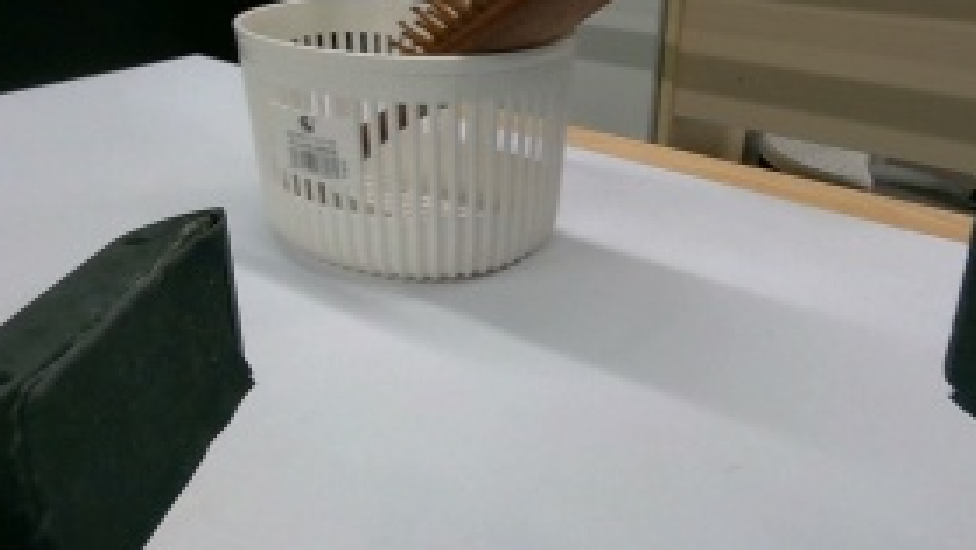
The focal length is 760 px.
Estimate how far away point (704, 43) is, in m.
1.501
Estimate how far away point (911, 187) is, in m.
2.006
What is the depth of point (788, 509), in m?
0.218
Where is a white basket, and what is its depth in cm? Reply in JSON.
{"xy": [407, 141], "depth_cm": 30.3}
